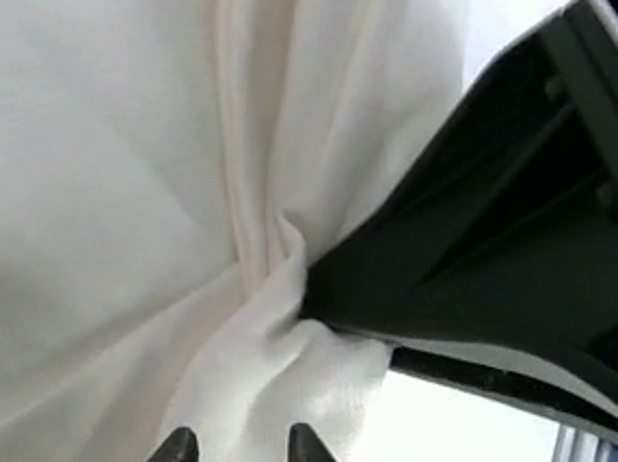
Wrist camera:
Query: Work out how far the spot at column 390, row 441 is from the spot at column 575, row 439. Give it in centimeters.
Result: 15.6cm
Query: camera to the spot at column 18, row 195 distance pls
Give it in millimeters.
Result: 147mm
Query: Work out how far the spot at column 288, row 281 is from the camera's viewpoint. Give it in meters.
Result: 0.183m
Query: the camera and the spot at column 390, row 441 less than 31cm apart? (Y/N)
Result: Y
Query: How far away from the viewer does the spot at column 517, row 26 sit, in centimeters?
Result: 32.5cm
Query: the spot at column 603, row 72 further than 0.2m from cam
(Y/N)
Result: N
